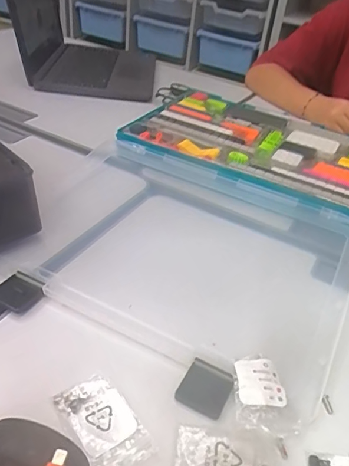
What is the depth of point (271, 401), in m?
0.323
